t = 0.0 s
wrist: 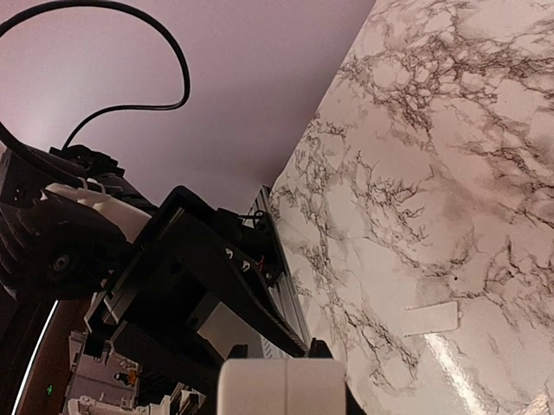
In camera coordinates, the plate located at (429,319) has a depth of 22.3 cm.
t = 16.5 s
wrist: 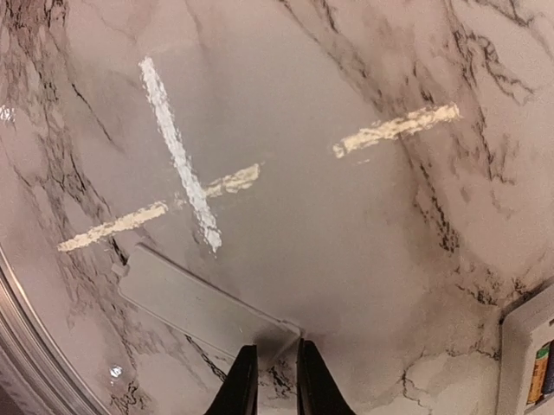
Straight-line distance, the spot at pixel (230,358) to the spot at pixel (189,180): 6.7 cm.
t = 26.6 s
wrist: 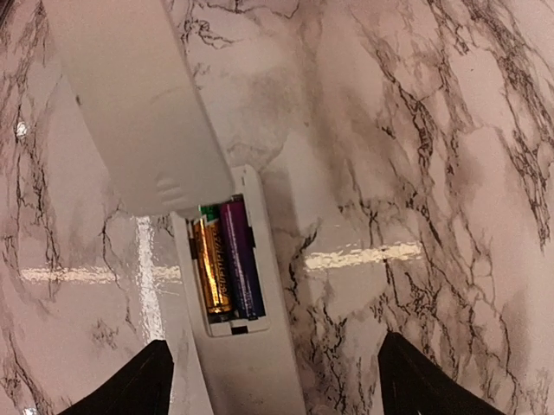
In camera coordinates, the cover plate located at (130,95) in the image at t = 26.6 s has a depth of 3.7 cm.
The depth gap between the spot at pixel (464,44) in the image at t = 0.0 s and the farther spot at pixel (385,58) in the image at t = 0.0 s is 16.2 cm.
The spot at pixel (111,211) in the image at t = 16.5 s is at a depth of 8.9 cm.
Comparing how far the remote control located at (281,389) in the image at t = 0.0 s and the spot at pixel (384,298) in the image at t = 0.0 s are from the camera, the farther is the spot at pixel (384,298) in the image at t = 0.0 s.
